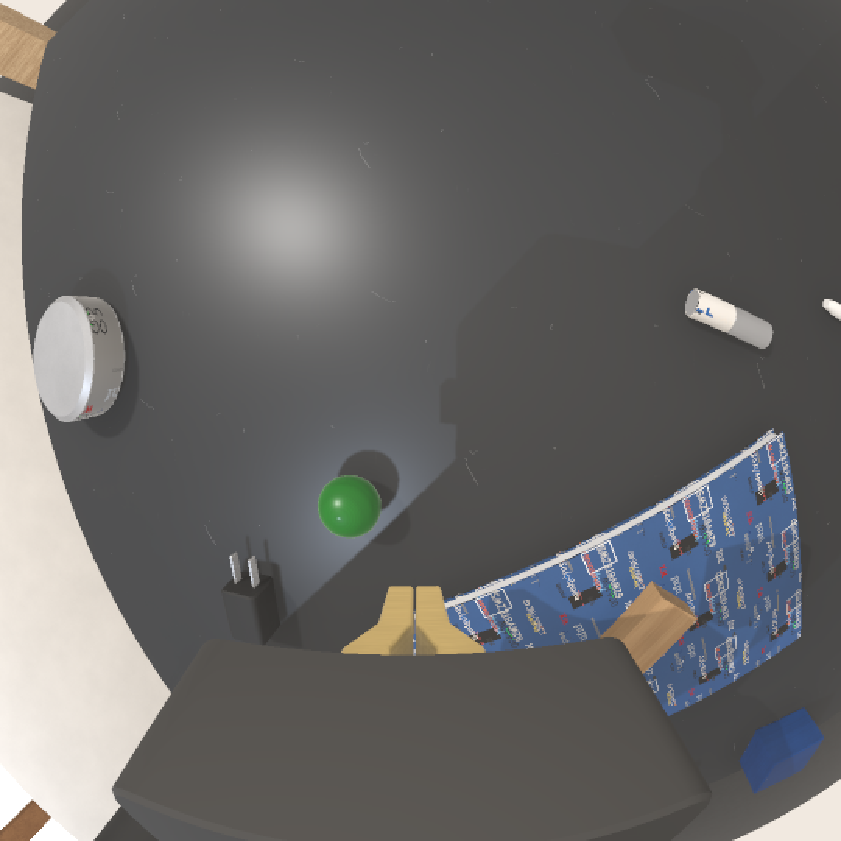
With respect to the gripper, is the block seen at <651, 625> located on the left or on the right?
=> Right
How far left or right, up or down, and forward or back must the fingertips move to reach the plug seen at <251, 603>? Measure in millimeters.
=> 92 millimeters to the left, 47 millimeters down and 54 millimeters forward
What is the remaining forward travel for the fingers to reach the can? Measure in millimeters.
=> 67 millimeters
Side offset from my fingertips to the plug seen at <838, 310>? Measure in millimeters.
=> 244 millimeters to the right
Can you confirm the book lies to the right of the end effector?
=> Yes
